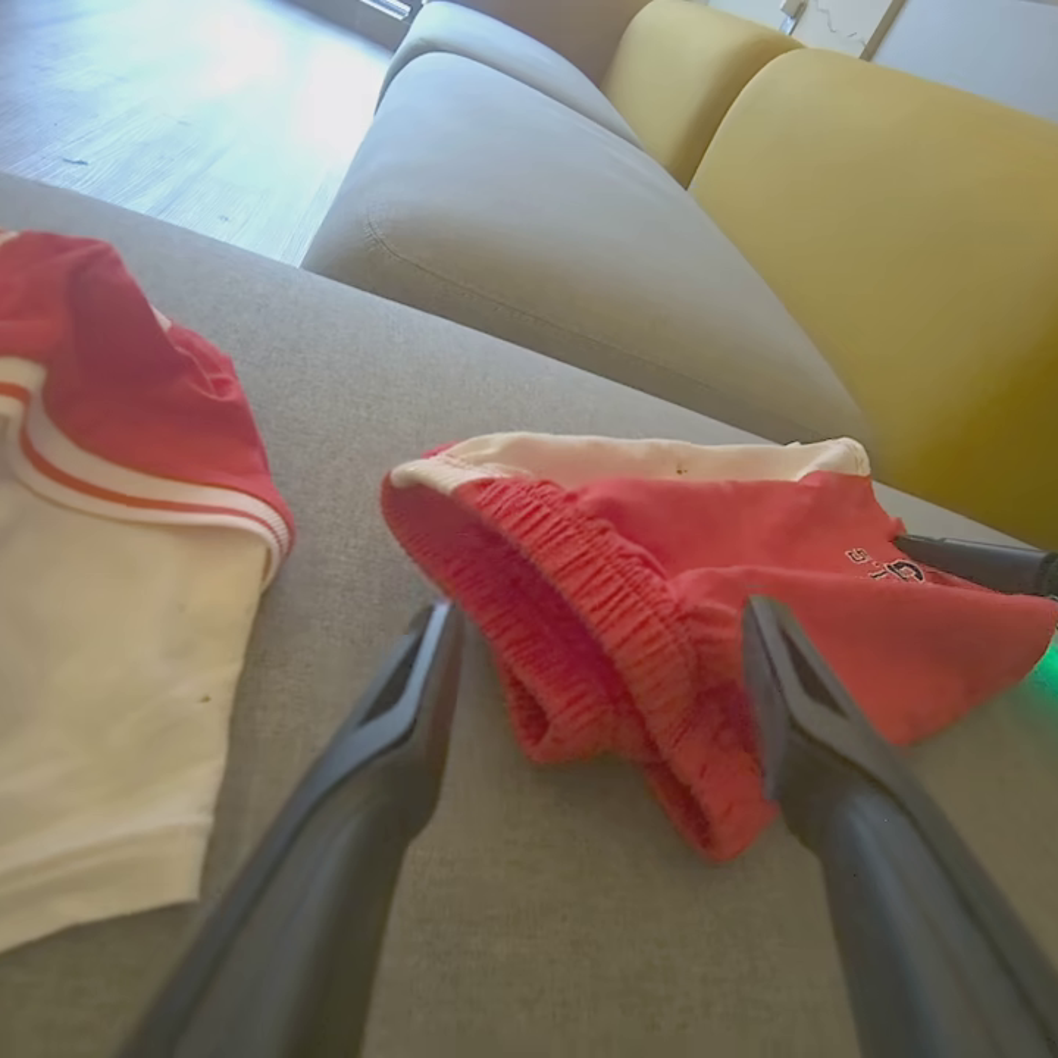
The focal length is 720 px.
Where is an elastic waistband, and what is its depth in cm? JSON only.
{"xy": [597, 619], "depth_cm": 15.8}
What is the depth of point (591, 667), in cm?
17.0
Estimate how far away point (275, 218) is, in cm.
129.9
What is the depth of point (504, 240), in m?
0.599
